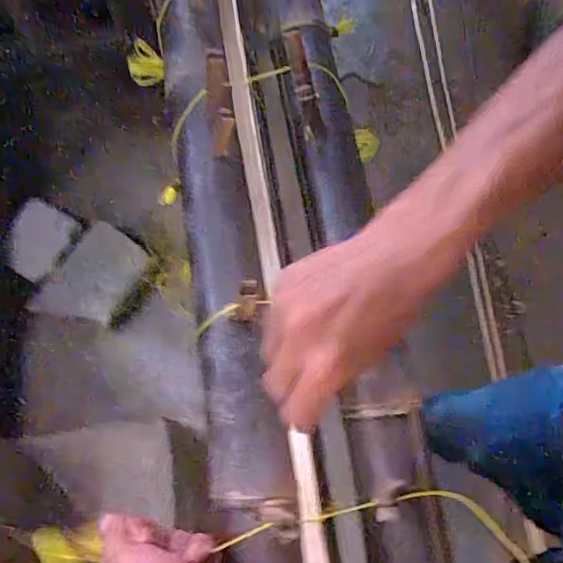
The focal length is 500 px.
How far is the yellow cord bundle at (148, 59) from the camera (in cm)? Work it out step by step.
Endpoints: (141, 38), (141, 87)
Actual span ≈ 5.5 cm
Apparent span = 87 − 38 = 49 px
Distance from the camera = focal length × actual span ÷ apparent span = 500 × 5.5 ÷ 49 = 56.1 cm
